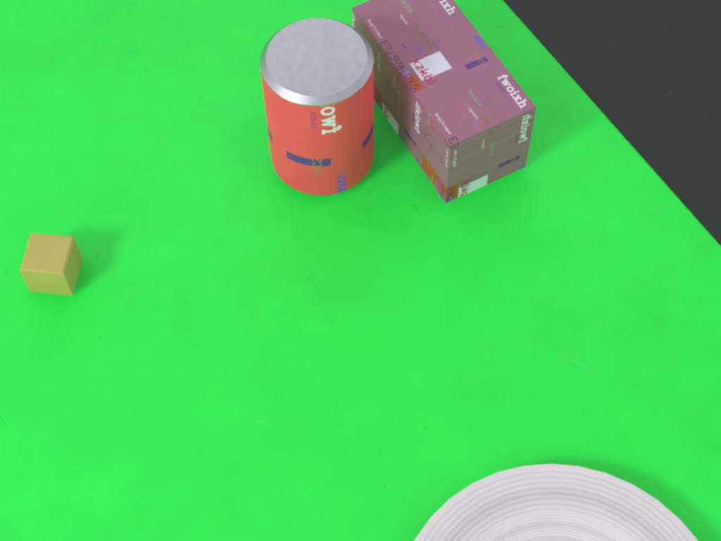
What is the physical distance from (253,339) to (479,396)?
0.154m

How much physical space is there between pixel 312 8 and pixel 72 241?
0.281 metres

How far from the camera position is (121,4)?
975 mm

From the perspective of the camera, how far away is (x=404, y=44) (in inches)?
33.87

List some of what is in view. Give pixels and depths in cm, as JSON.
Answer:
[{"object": "can", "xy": [319, 105], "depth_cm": 78.8}, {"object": "box", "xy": [446, 93], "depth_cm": 83.8}]

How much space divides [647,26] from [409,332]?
1389mm

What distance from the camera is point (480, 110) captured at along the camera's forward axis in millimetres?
830

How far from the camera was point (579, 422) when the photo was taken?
0.789 m

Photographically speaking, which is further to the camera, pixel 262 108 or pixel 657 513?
pixel 262 108

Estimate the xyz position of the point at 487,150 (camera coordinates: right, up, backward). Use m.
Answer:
(0.087, 0.082, -0.845)

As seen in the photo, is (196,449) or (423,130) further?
(423,130)

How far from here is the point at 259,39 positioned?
956 mm

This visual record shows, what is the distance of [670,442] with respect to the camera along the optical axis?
78.1 cm

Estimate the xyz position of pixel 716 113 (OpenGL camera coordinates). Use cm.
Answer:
(56.5, 25.0, -196.7)

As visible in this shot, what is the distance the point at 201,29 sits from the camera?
3.154 feet

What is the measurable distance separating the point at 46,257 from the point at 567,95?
1.299ft

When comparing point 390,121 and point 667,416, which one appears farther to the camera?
point 390,121

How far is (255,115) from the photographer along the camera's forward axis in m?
0.918
